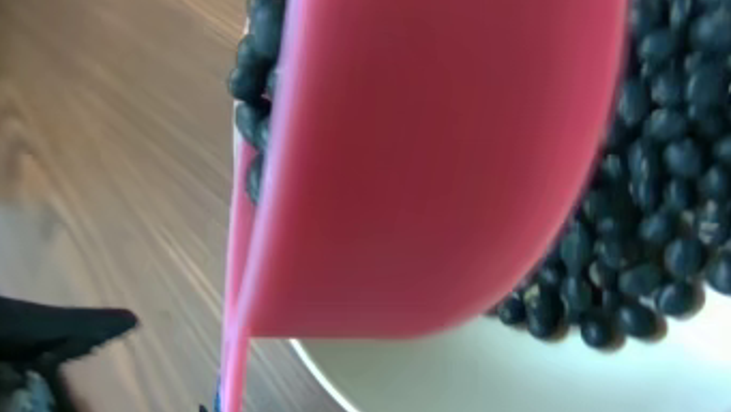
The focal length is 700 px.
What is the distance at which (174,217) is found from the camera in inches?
17.70

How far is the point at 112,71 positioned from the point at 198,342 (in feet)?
0.75

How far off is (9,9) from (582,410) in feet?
2.40

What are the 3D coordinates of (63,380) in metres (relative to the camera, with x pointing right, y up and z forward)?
(-0.272, -0.159, 0.591)

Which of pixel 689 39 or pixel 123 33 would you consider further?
pixel 123 33

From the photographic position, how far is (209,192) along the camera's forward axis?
0.42 m

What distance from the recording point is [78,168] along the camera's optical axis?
1.856 feet

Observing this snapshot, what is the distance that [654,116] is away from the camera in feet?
0.61

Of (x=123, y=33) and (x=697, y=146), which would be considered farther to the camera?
(x=123, y=33)

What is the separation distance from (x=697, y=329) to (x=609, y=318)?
0.80 inches

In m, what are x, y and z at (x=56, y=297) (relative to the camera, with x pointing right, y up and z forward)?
(-0.284, -0.085, 0.604)

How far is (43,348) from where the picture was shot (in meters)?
0.31

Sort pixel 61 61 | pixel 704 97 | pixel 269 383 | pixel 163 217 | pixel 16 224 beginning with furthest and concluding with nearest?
pixel 16 224, pixel 61 61, pixel 163 217, pixel 269 383, pixel 704 97

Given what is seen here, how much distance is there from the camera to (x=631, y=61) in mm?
190

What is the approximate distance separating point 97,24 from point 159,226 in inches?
7.63

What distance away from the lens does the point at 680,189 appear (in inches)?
7.24

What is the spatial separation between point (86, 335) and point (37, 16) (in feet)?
1.50

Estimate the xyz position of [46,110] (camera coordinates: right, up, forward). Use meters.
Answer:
(-0.304, 0.092, 0.621)

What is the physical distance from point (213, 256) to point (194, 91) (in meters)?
0.11

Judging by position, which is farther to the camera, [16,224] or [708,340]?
[16,224]

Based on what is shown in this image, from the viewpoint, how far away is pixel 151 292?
475mm

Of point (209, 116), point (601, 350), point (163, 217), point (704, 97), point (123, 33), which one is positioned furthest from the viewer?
point (123, 33)

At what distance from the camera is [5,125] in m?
0.71
